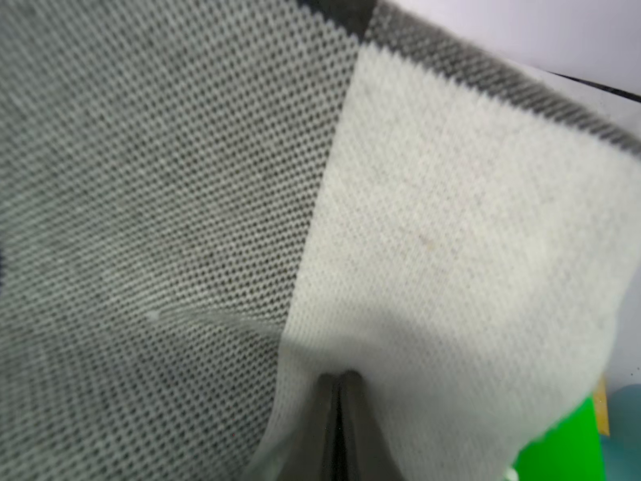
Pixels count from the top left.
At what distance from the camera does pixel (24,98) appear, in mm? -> 61 mm
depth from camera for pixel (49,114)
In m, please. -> 0.06 m
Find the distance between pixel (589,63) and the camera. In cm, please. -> 27 cm
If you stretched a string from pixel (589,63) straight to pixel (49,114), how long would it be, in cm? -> 44 cm
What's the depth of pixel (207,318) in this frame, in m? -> 0.08 m
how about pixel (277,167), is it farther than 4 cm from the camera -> yep
